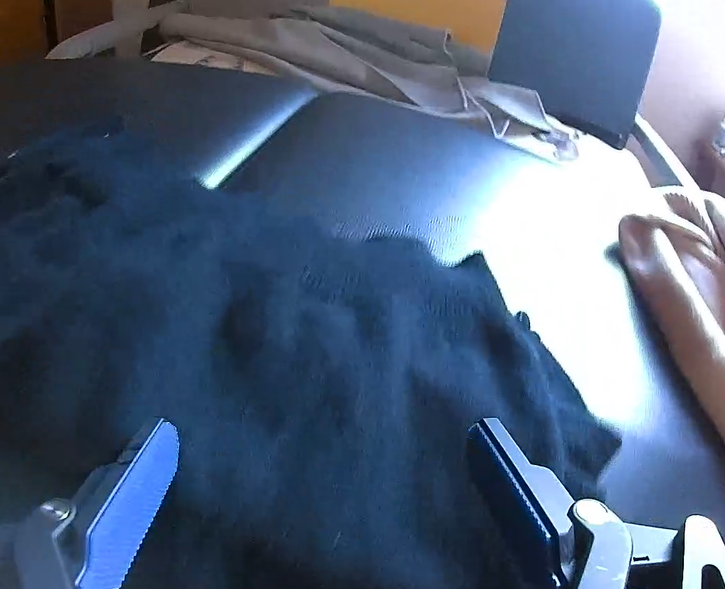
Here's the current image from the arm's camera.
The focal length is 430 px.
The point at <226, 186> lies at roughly 0.28m from the camera.
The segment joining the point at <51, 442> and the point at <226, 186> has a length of 0.22m.
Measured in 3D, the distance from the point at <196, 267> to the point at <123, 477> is 0.11m.
